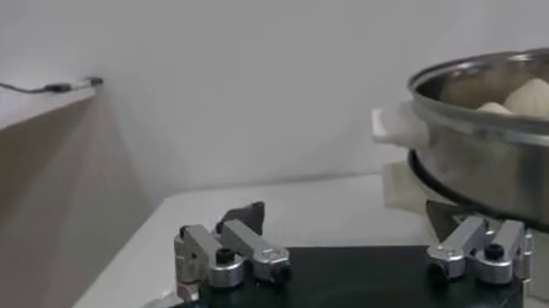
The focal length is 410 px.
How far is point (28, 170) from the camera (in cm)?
71.7
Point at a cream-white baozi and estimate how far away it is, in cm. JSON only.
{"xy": [539, 100], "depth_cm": 39.5}
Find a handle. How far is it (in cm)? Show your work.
Position in the image: (400, 128)
Endpoints: (373, 128), (425, 124)
Size in pixels = √((425 − 373)² + (128 − 124)²) = 52 px
Actual size ≈ 4.2 cm
Distance from the camera = focal length × actual size ÷ size in pixels = 410 × 4.2 ÷ 52 = 33.1 cm
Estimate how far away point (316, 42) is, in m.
0.658
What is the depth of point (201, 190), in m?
0.722
